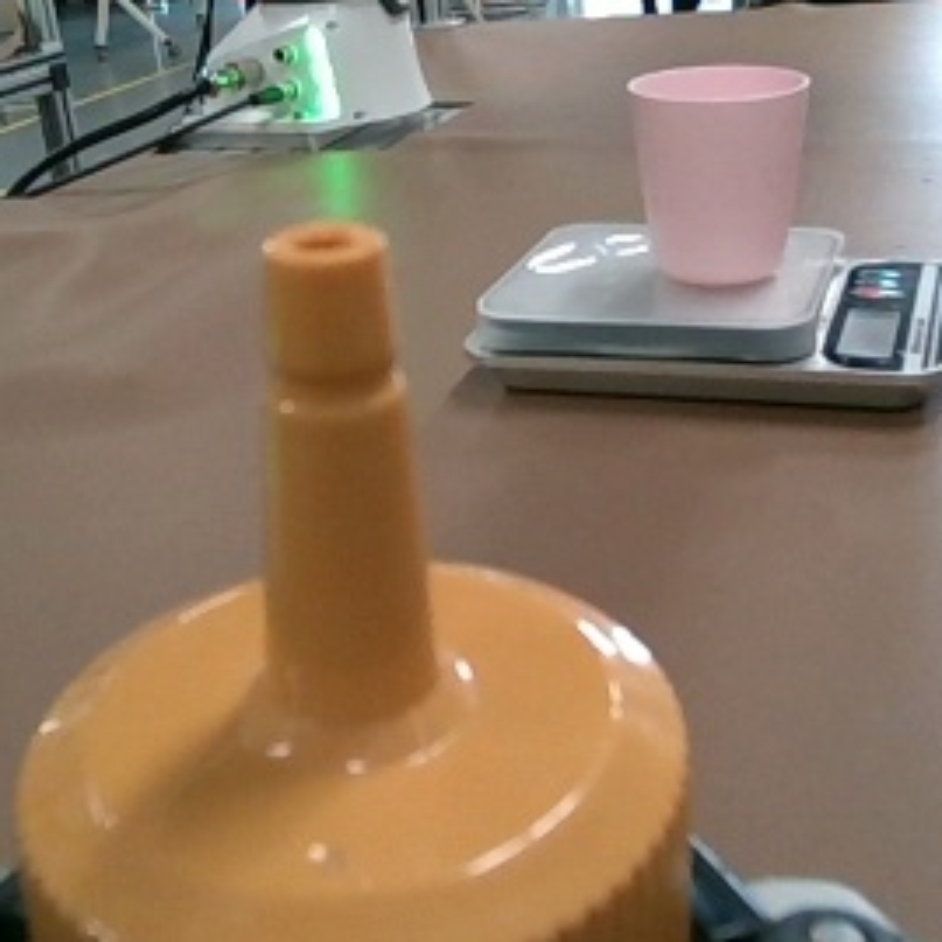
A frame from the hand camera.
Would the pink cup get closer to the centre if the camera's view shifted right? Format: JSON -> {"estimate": "yes"}
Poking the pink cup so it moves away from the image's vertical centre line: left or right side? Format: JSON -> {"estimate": "left"}
